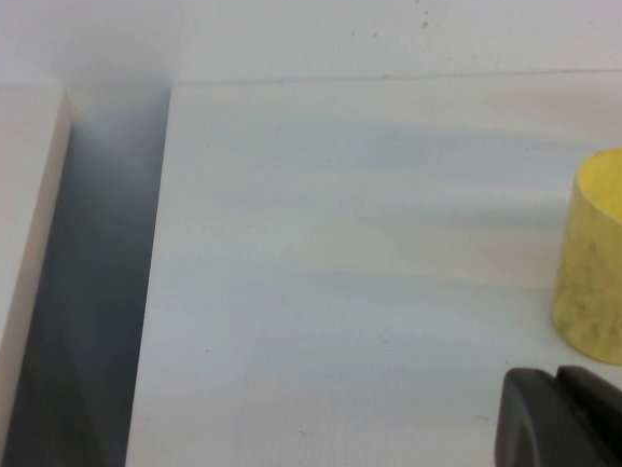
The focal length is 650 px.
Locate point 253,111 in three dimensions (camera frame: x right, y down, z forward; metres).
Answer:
(-0.049, -0.104, 0.557)

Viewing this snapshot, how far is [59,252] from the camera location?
711 mm

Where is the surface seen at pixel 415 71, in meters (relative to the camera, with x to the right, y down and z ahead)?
(0.097, -0.151, 0.616)

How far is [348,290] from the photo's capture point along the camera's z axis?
0.377m

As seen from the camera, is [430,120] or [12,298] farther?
[430,120]

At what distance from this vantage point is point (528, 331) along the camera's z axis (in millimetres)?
353

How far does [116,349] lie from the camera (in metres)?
0.807

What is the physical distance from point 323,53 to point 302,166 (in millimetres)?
160

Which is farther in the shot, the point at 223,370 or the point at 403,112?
the point at 403,112

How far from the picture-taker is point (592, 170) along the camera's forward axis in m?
0.325

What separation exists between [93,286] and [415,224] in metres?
0.452

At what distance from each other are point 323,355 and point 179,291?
0.314ft

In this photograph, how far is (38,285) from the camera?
430 millimetres

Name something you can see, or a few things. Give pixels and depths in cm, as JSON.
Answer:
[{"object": "yellow cup", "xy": [606, 269], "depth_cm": 29.6}]

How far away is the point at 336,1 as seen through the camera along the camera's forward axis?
57.2cm

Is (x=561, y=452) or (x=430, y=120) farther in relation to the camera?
(x=430, y=120)

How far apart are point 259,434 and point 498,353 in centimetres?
13.2

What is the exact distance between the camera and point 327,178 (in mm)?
474
